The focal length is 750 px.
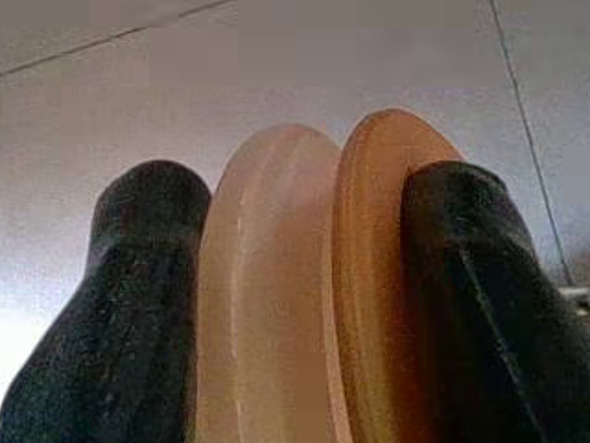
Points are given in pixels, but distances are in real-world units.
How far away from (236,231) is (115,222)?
0.02m

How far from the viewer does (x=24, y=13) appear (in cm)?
62.4

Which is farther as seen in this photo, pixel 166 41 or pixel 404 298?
pixel 166 41

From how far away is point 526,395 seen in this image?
63mm

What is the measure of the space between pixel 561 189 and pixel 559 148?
0.03m

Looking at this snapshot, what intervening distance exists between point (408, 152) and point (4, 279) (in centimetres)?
63.0

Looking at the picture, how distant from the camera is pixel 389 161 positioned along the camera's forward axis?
0.335 ft

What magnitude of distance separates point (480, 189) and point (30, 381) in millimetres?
56

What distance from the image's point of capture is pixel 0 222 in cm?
66.0

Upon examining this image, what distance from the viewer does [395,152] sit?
0.10 metres

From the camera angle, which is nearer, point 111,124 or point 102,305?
point 102,305

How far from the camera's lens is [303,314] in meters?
0.09

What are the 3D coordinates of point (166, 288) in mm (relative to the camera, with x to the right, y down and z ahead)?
(-12, 6, 71)

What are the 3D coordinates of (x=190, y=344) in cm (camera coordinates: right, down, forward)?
(-1.0, 1.1, 6.9)

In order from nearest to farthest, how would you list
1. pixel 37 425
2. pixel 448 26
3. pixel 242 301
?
1. pixel 37 425
2. pixel 242 301
3. pixel 448 26

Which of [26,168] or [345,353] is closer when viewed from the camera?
[345,353]

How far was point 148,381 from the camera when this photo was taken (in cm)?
6.1

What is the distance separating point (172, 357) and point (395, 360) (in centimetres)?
2.5

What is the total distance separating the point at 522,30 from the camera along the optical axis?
58.6 centimetres

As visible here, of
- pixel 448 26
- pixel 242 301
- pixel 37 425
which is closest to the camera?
pixel 37 425

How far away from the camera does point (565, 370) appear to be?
64mm

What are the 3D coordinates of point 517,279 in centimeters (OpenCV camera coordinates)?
(2.1, 0.5, 7.4)

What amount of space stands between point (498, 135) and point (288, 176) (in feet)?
1.72
